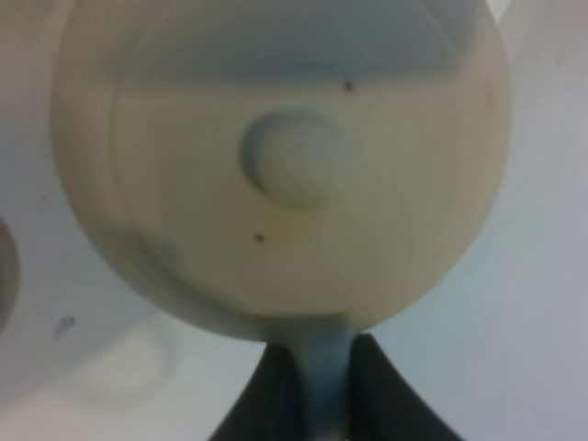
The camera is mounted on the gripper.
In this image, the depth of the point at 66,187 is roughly 16.2cm.
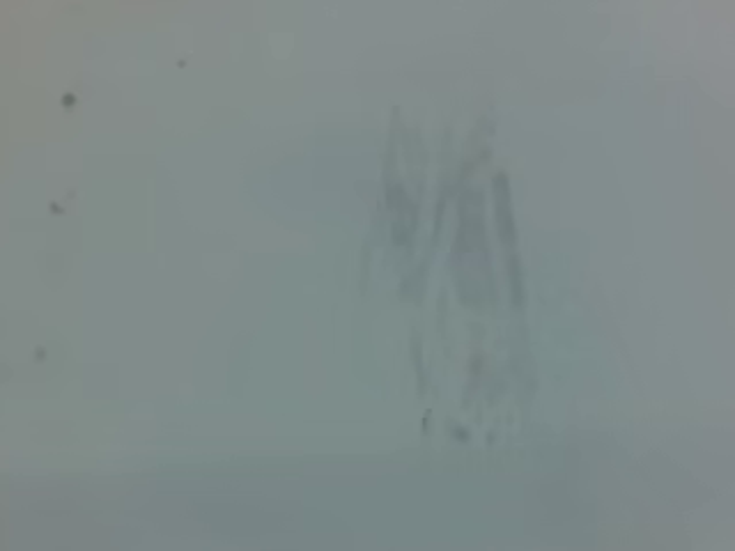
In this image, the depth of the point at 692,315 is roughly 40.7cm.
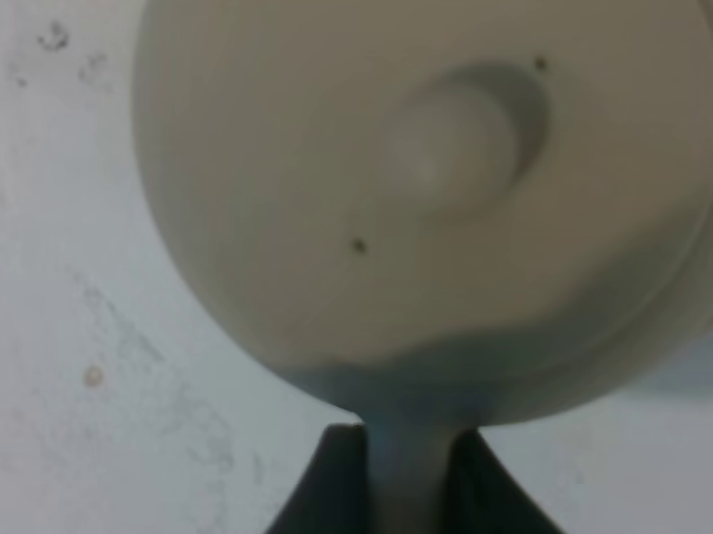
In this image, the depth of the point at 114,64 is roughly 16.3cm.
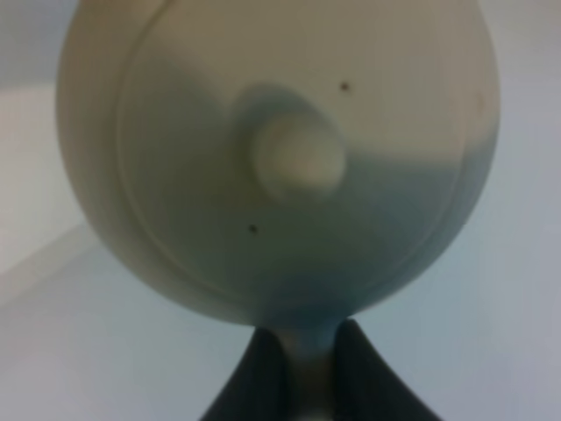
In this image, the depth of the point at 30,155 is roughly 24.6cm.
